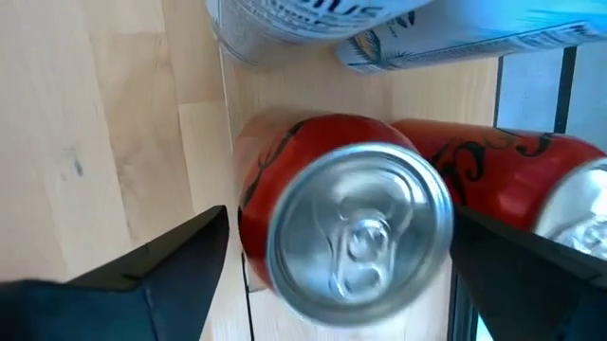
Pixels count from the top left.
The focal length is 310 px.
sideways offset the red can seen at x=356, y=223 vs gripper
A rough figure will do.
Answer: right: 5 mm
